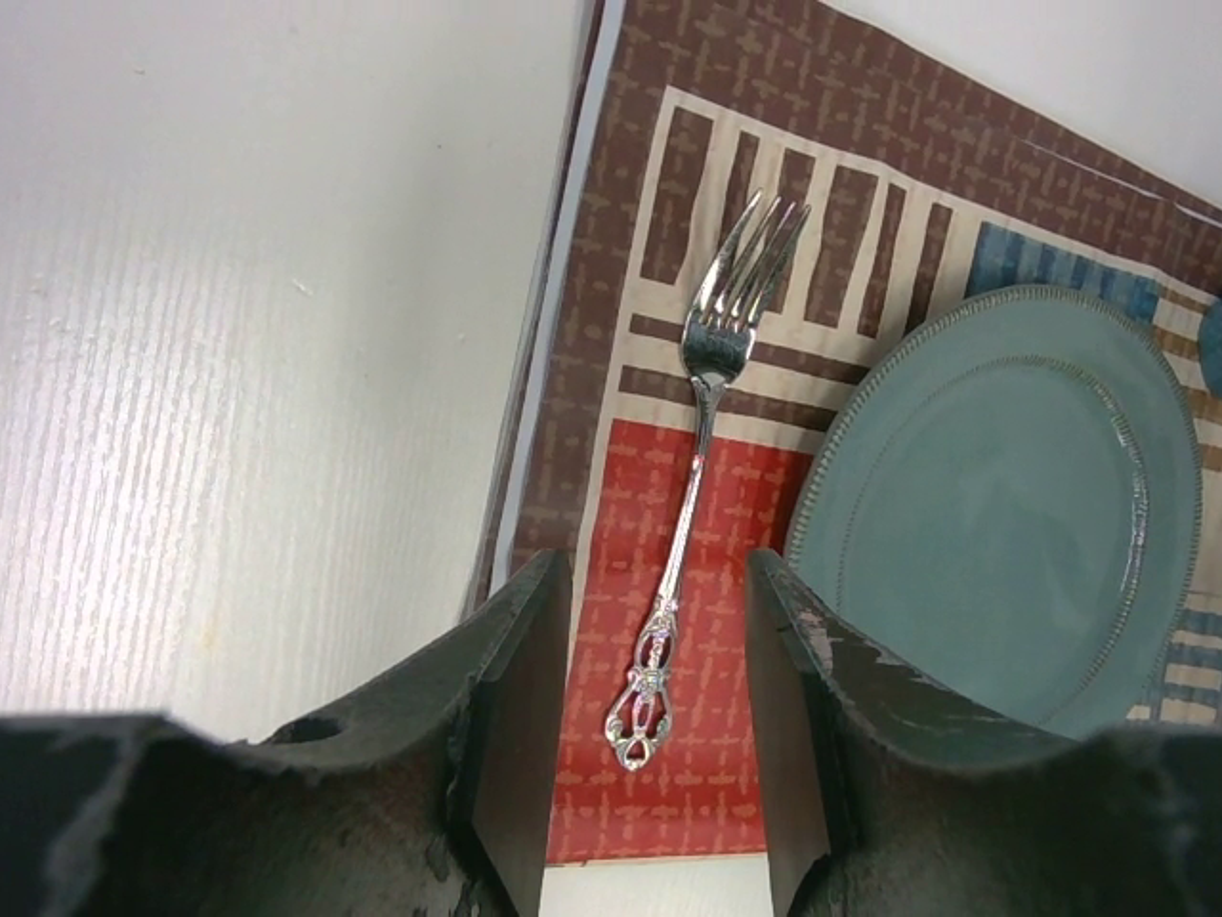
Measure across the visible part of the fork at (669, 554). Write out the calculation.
Actual size ≈ 19.2 cm
Edge pixels: (616, 757), (759, 218)
Apparent size = sqrt((759 - 616)^2 + (757 - 218)^2) = 558 px
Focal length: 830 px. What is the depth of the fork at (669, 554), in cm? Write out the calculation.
Distance from the camera = focal length * actual size / apparent size = 830 * 19.2 / 558 = 28.6 cm
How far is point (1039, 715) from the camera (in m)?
0.365
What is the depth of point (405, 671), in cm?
8.8
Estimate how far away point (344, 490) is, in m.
0.247
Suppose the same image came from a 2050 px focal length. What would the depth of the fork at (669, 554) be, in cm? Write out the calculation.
Distance from the camera = focal length * actual size / apparent size = 2050 * 19.2 / 558 = 70.5 cm
